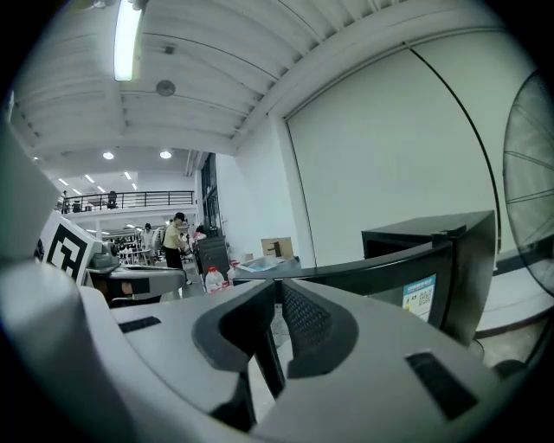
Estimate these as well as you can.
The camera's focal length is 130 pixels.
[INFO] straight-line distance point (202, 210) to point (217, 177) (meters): 2.25
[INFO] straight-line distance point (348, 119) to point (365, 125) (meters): 0.19
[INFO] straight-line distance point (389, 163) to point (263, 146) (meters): 1.51
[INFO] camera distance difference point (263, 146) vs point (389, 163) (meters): 0.87
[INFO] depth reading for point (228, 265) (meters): 2.24
